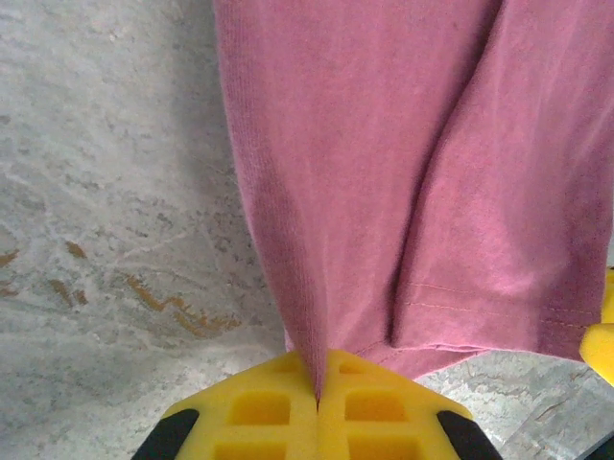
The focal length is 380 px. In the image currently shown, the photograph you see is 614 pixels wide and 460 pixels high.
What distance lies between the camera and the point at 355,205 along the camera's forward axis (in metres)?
0.11

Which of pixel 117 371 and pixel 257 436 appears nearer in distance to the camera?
pixel 257 436

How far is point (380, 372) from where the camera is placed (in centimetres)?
7.7

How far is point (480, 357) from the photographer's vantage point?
0.18 meters

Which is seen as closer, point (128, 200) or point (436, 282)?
point (128, 200)

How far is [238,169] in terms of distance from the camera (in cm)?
8.1

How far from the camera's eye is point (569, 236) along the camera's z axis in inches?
6.76

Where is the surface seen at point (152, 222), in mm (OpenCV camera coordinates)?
(-38, -2, 89)

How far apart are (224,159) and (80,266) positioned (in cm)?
4.1

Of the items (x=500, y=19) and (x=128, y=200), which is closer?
(x=128, y=200)

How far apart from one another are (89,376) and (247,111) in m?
0.07

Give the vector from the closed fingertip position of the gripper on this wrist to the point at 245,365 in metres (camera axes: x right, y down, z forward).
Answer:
(-0.021, 0.005, 0.018)

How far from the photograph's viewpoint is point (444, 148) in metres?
0.12

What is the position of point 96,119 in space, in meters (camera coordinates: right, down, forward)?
(-0.045, -0.023, 0.078)

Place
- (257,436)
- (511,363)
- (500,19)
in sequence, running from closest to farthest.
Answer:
(257,436) < (500,19) < (511,363)

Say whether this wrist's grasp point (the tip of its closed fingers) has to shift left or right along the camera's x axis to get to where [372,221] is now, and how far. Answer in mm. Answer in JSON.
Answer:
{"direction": "right", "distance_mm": 18}

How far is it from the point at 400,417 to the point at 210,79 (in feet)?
0.27

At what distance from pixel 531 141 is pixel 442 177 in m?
0.05

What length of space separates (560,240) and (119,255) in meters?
0.18

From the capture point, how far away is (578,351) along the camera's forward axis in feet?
0.54

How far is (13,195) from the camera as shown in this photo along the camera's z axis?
7.4 centimetres

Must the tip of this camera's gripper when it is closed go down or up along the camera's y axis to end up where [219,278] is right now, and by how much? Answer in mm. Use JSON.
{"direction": "up", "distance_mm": 22}

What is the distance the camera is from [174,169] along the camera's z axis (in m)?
0.09

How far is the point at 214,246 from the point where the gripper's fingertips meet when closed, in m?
0.04

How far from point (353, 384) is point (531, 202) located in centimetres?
12.3

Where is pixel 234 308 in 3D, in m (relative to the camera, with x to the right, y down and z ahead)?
(-0.021, 0.022, 0.105)

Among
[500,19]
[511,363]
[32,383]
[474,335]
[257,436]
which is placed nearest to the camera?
[257,436]
